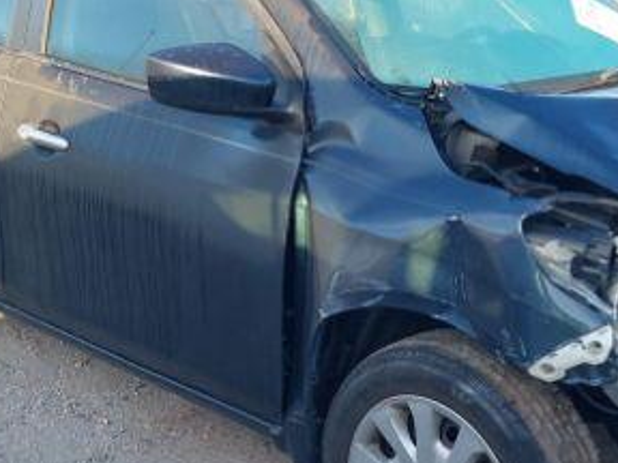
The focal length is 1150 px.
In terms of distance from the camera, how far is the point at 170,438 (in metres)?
4.01

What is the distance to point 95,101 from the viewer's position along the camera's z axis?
358 cm

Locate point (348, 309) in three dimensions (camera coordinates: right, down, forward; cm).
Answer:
(10, 20, 289)

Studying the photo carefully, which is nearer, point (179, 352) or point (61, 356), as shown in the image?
point (179, 352)

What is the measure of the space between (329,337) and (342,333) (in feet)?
0.12

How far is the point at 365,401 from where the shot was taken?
2.89 meters

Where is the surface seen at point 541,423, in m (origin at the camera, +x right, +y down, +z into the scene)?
(0.53, 0.44, 2.58)

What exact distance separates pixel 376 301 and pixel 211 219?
61cm

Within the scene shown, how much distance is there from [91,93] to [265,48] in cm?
69

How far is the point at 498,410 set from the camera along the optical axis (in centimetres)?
260

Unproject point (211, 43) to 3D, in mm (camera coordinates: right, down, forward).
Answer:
(-265, -514, 3180)

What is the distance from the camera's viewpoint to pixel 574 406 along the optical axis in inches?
108

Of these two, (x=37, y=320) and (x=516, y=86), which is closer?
(x=516, y=86)

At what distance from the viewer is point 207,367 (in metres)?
3.35

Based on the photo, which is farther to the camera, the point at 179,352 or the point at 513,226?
the point at 179,352

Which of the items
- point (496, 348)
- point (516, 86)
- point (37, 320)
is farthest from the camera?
point (37, 320)

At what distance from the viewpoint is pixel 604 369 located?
253cm

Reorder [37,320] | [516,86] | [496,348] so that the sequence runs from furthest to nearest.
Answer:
[37,320] > [516,86] > [496,348]

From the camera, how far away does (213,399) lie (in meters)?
3.39

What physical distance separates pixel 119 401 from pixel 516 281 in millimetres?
2156

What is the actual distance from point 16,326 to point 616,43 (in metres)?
2.77

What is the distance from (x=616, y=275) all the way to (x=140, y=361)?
161cm

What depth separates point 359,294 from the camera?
287 centimetres
